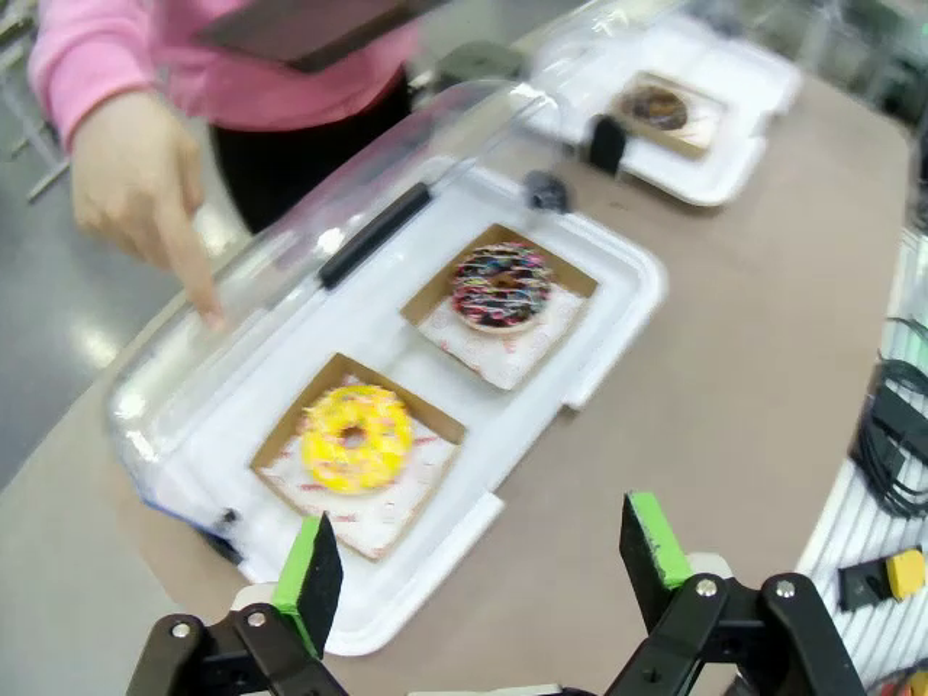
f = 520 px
Suppose the camera faces due south. Is the yellow donut near x=358, y=427 on the east or west side of the sprinkled donut near x=500, y=286? East.
If every pixel's y were replaced by height minus y, which side would the cardboard box near x=693, y=138 land on, left or right? Right.
If the photo is flipped horizontally, on which side of the sprinkled donut near x=500, y=286 would the yellow donut near x=358, y=427 appear: right or left? Right.
Would swinging the camera left bring the cardboard box near x=693, y=138 closer to the middle of the image? No.
